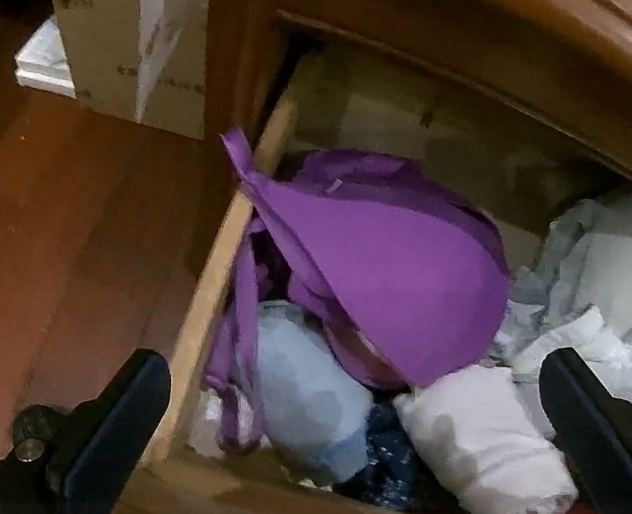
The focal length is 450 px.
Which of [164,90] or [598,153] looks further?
[164,90]

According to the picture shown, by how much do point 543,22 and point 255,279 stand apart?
6.49 inches

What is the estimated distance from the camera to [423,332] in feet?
0.641

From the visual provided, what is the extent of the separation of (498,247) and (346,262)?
0.330 feet

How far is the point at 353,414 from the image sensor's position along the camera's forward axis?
0.666 feet

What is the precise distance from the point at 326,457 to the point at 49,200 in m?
0.509

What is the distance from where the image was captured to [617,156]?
0.178 meters

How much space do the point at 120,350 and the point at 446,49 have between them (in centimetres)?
46.1

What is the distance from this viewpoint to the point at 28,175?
0.523 m

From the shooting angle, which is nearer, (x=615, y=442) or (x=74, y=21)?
(x=615, y=442)

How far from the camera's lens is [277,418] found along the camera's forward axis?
0.205m

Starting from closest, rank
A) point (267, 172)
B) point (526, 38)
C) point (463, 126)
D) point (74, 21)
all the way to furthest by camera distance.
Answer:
point (526, 38)
point (267, 172)
point (463, 126)
point (74, 21)

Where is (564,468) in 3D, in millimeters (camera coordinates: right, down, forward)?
(111, 100, 167)

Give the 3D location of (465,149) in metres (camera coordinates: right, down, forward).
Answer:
(0.120, -0.085, 0.338)

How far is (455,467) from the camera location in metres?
0.180

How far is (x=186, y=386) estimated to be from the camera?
176mm

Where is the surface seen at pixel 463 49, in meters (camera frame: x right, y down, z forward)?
(0.057, -0.081, 0.157)

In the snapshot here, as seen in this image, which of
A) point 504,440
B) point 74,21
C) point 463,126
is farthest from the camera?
point 74,21

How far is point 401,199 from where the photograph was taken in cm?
21.5

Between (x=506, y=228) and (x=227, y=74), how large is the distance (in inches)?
9.11

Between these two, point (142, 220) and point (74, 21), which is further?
point (142, 220)

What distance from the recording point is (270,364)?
20.6cm

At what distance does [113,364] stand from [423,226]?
0.411 m
